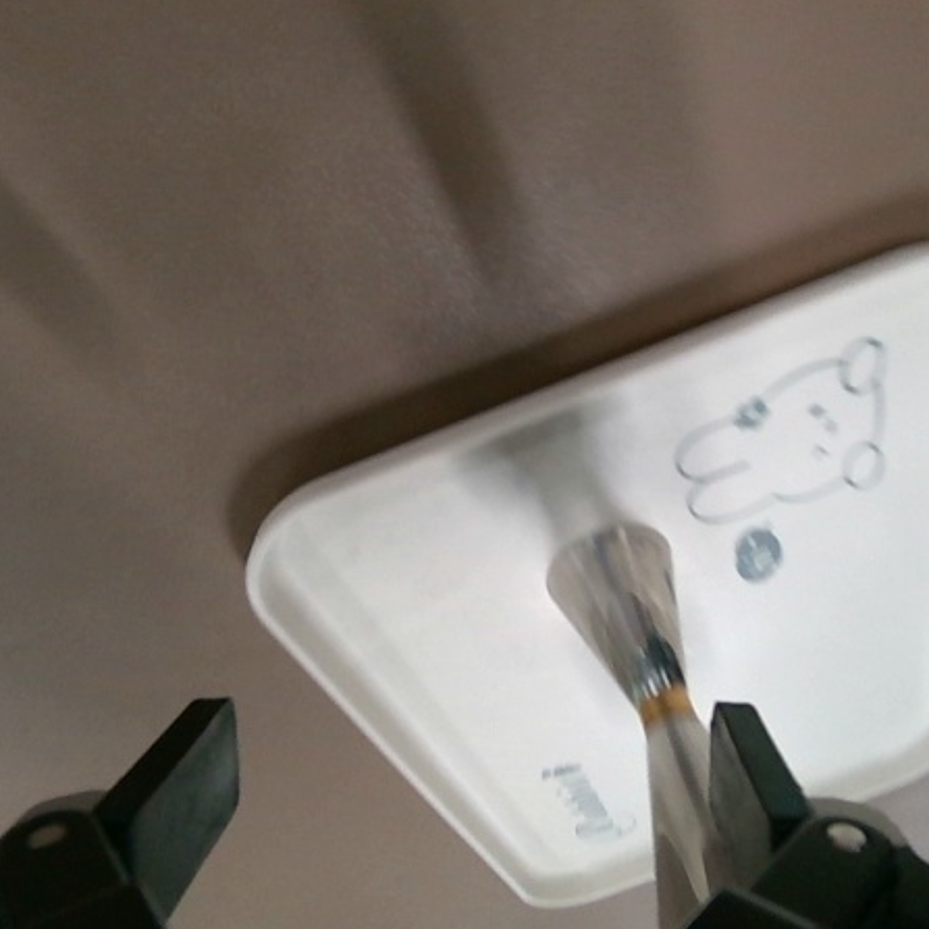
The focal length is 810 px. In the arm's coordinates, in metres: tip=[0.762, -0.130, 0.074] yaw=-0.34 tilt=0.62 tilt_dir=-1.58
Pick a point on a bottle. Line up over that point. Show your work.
Bottle: pixel (632, 603)
Spot straight below the gripper: (421, 509)
Gap right in the picture: about 0.055 m
Gap up in the picture: about -0.030 m
Picture right, in the arm's axes = (cos(yaw), sin(yaw)) = (cos(-0.34), sin(-0.34)) = (0.943, -0.333)
Picture up, in the arm's axes = (-sin(yaw), cos(yaw)) = (0.333, 0.943)
Move = gap right * picture right + gap up * picture up = 0.055 * (0.943, -0.333) + (-0.030) * (0.333, 0.943) = (0.042, -0.047) m
New position = tip + move = (0.762, -0.130) + (0.042, -0.047) = (0.804, -0.177) m
Length of the move = sqrt(0.042^2 + (-0.047)^2) = 0.063 m
Lined up before the move (within 0.02 m)? 0.063 >= 0.02, so no
